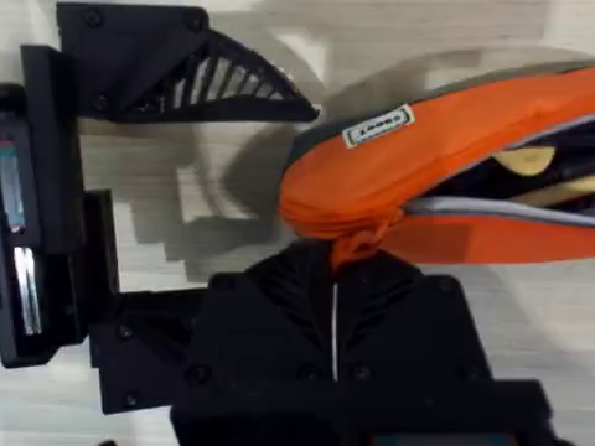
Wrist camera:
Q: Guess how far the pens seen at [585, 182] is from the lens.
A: Somewhere near 22.9 cm.
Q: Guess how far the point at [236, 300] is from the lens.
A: Somewhere near 16.1 cm.
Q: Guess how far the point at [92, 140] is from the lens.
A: Somewhere near 28.7 cm.
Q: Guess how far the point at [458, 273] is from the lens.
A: Somewhere near 29.9 cm.
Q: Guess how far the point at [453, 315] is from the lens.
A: Somewhere near 15.0 cm.
